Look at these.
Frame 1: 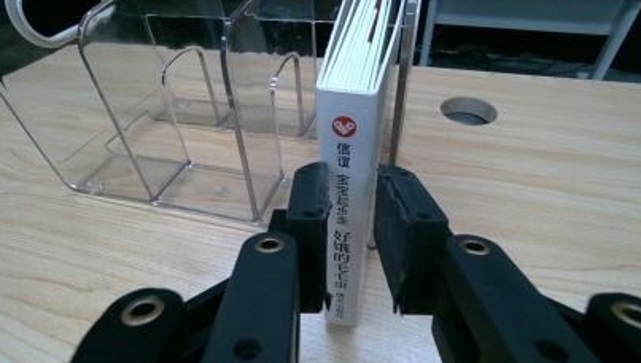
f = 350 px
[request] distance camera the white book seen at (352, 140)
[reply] 9.0 centimeters
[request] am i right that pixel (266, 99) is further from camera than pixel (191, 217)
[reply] No
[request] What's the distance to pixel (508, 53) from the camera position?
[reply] 174.7 centimeters
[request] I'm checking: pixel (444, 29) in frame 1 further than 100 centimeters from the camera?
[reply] Yes
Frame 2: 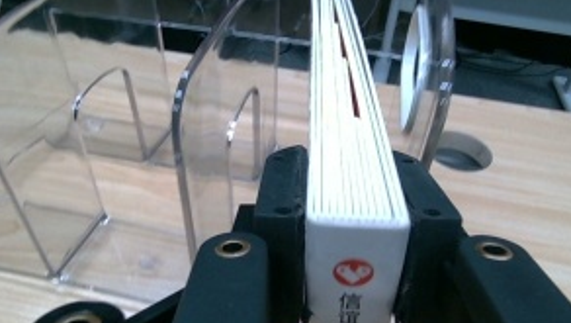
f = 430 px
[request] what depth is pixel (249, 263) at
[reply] 6.9 centimeters
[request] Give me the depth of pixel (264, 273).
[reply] 6.7 centimeters
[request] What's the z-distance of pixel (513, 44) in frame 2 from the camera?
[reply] 176.9 centimeters
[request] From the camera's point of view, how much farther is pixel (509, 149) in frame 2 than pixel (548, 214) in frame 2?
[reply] 5.1 centimeters
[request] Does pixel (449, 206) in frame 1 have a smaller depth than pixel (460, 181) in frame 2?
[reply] Yes
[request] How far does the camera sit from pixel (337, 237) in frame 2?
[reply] 7.3 centimeters
